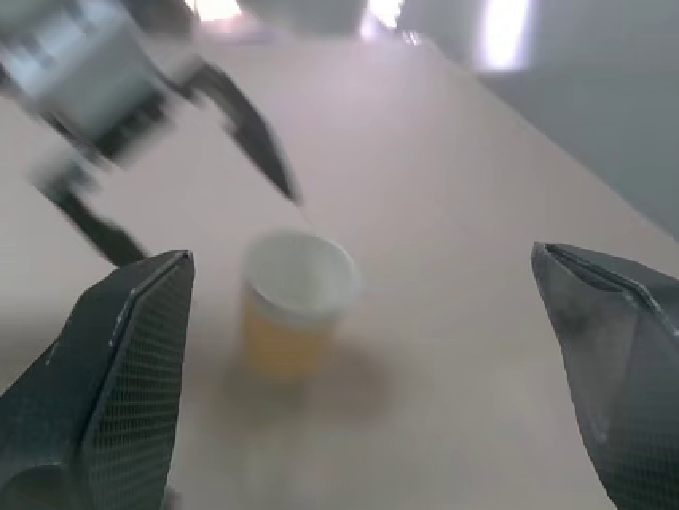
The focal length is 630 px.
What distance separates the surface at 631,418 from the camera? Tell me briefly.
The camera is 7.7 centimeters from the surface at 631,418.
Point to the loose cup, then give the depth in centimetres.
297,302, 38.5 centimeters
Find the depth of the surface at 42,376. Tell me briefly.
About 6.7 centimeters.
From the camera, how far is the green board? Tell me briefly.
I can't find the green board in this picture.
